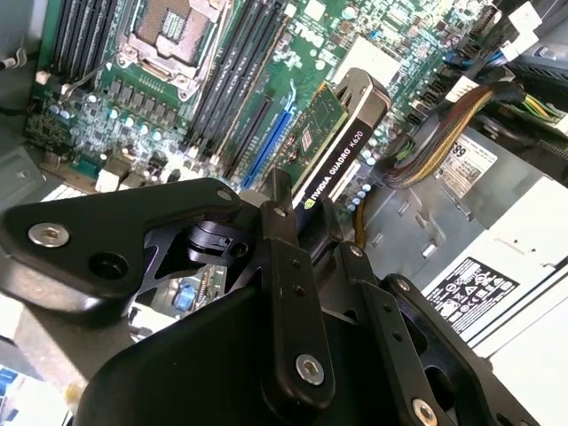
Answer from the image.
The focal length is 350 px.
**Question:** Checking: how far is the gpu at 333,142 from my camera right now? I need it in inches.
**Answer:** 5.0

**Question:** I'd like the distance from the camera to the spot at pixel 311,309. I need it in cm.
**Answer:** 7.9

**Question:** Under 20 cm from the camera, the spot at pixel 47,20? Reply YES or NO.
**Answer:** NO

